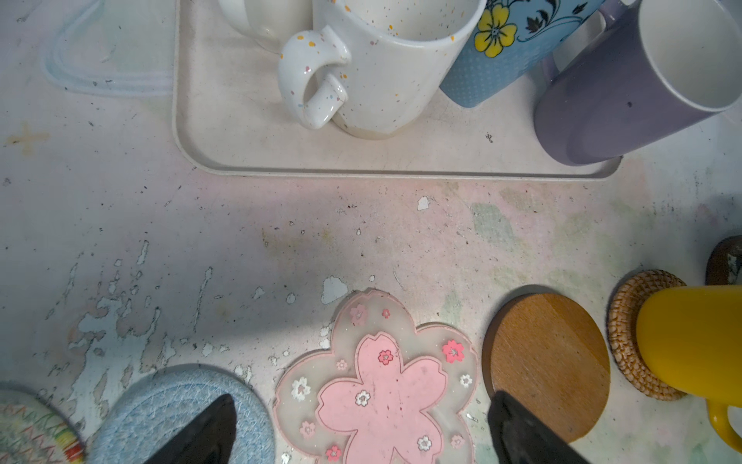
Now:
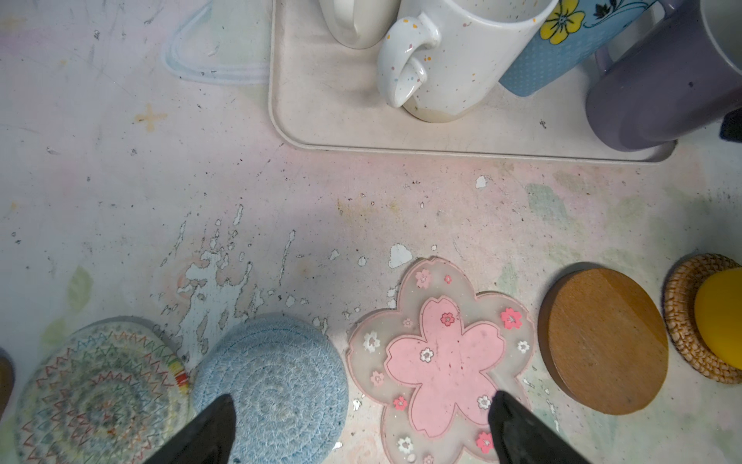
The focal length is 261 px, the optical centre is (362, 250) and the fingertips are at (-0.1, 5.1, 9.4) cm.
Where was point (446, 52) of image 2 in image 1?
[360, 71]
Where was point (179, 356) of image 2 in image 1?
[71, 424]
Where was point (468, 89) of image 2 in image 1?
[395, 109]
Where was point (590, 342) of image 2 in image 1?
[533, 372]
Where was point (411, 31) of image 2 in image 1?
[307, 50]
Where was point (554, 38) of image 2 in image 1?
[489, 51]
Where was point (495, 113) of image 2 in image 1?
[438, 126]
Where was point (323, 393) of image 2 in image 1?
[244, 452]
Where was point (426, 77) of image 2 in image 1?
[347, 96]
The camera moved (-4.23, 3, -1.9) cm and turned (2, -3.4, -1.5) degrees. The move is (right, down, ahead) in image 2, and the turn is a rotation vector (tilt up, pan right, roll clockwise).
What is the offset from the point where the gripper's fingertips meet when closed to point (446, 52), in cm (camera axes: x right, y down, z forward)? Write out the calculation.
In image 1: (360, 71)
Lens distortion: small
With the camera's turn undone = (360, 71) rotated by (-2, 3.4, 1.5) degrees = (380, 84)
Parallax in x = 380 − 446 = -66 px
Pixels from centre = 380 − 362 = 18 px
Depth = (focal length × move right − pixels from centre × move ahead) / parallax = (261 × (-4.23) − 18 × (-1.9)) / (-66) = (-1104.03 − (-34.2)) / (-66) = -1069.83 / (-66) = 16.2 cm
Right of the camera ≈ 5.3 cm
Down from the camera ≈ -11.5 cm
Offset = (right, down, depth) − fingertips = (5.3, -11.5, 16.2) − (-0.1, 5.1, 9.4) = (5.4, -16.6, 6.8) cm
Would the fingertips close on that exact spot? no
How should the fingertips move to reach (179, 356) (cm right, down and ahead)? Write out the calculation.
In image 1: (71, 424)
Lens distortion: small
With the camera's turn undone = (71, 424) rotated by (-2, 3.4, 1.5) degrees = (93, 419)
Parallax in x = 93 − 179 = -86 px
Pixels from centre = 93 − 362 = -269 px
Depth = (focal length × move right − pixels from centre × move ahead) / parallax = (261 × (-4.23) − (-269) × (-1.9)) / (-86) = (-1104.03 − 511.1) / (-86) = -1615.13 / (-86) = 18.8 cm
Right of the camera ≈ -13.2 cm
Down from the camera ≈ 7.0 cm
Offset = (right, down, depth) − fingertips = (-13.2, 7.0, 18.8) − (-0.1, 5.1, 9.4) = (-13.1, 1.9, 9.4) cm
Would the fingertips close on that exact spot? no
